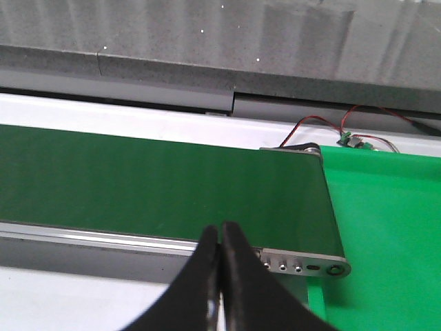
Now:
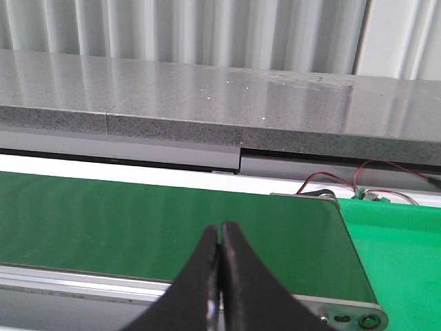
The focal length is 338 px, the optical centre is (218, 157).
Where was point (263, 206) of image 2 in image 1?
[253, 161]
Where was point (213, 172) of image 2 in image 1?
[206, 113]
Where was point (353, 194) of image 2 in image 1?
[339, 137]
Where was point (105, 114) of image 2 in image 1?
[97, 55]
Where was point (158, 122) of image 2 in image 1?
[151, 64]
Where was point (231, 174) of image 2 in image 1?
[224, 115]
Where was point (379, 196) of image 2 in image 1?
[363, 141]
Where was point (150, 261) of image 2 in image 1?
[152, 218]
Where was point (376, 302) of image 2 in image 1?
[343, 254]
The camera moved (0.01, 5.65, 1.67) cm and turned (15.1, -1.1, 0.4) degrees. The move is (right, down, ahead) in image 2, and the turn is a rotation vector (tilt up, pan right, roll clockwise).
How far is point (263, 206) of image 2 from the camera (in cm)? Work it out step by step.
Same point in image 1: (253, 161)
Lens distortion: small
Corrected for the turn = (253, 161) rotated by (-15.1, 1.1, -0.4) degrees = (261, 252)
Shift in y = 252 − 206 = 46 px
Pixels from centre = 252 − 157 = 95 px
Depth = (focal length × move down − pixels from centre × move ahead) / shift = (338 × 5.65 − 95 × 1.67) / 46 = (1909.7 − 158.65) / 46 = 1751.05 / 46 = 38.1 cm
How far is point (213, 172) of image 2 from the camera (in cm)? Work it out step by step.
Same point in image 1: (206, 113)
Lens distortion: small
Corrected for the turn = (206, 113) rotated by (-15.1, 1.1, -0.4) degrees = (213, 203)
Shift in y = 203 − 172 = 31 px
Pixels from centre = 203 − 157 = 46 px
Depth = (focal length × move down − pixels from centre × move ahead) / shift = (338 × 5.65 − 46 × 1.67) / 31 = (1909.7 − 76.82) / 31 = 1832.88 / 31 = 59.1 cm
